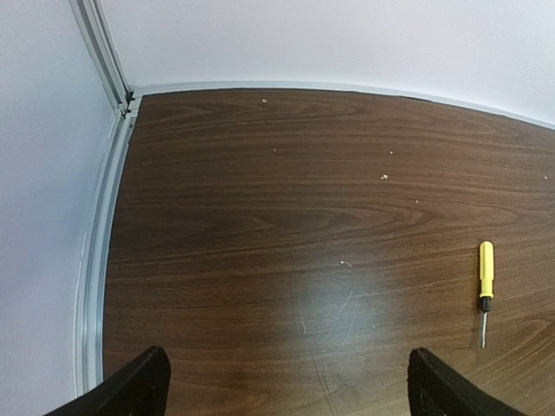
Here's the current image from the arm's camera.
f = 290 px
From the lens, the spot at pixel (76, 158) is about 323 millimetres away.
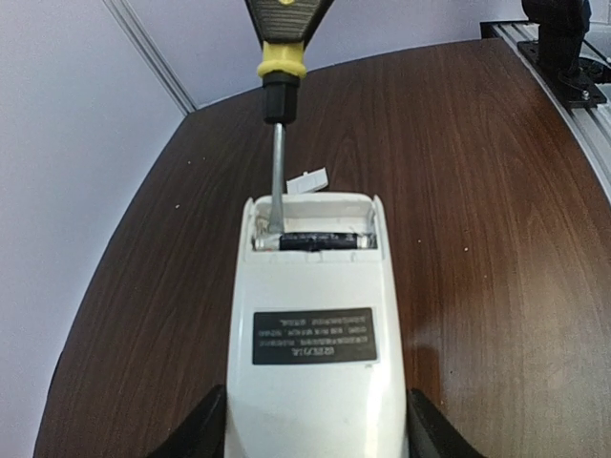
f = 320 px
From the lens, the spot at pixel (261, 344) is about 91 millimetres away.
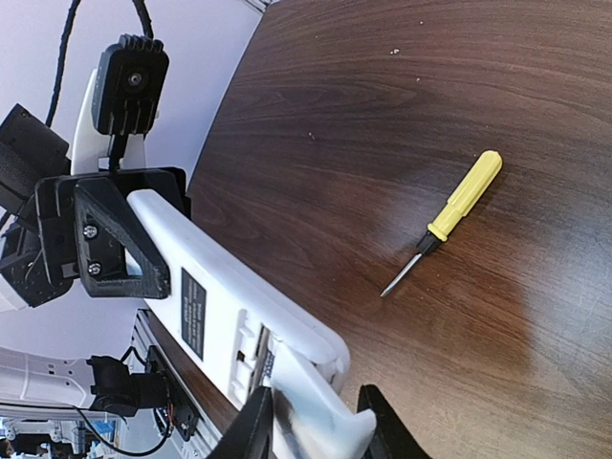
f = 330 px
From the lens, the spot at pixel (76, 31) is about 385 millimetres away.
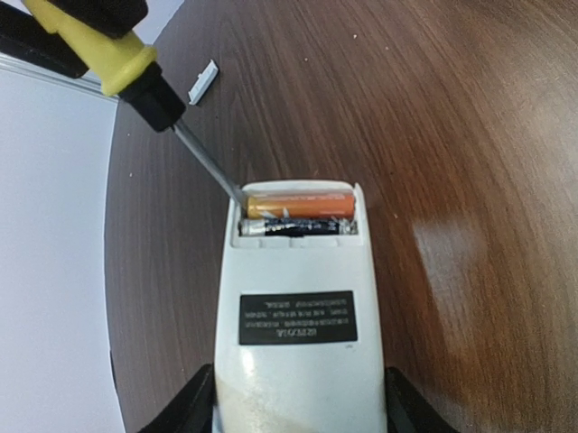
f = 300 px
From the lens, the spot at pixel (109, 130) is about 616 millimetres away.
